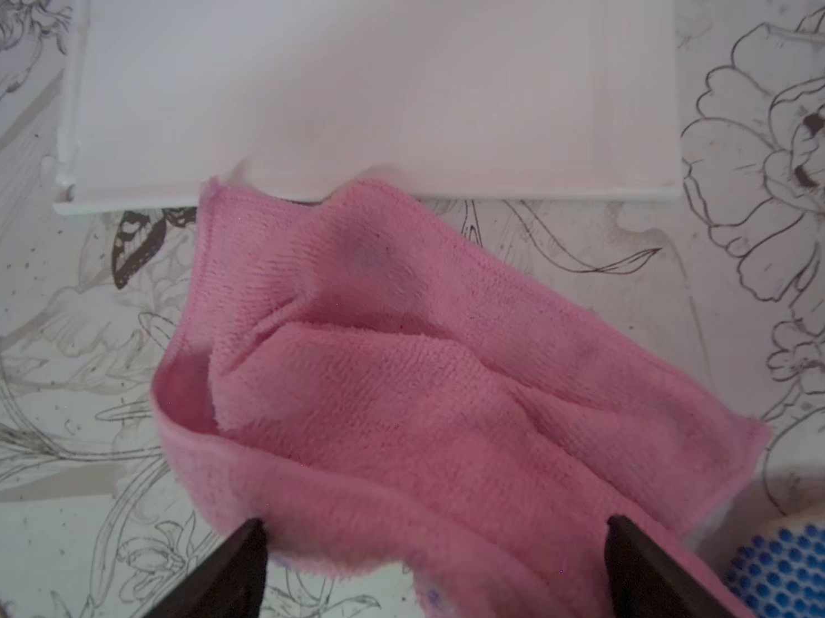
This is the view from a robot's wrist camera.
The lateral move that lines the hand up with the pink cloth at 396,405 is 12 mm left.
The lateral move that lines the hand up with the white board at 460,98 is 9 mm right.
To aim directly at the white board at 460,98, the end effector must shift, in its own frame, up.
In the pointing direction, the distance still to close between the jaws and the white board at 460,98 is 108 mm.
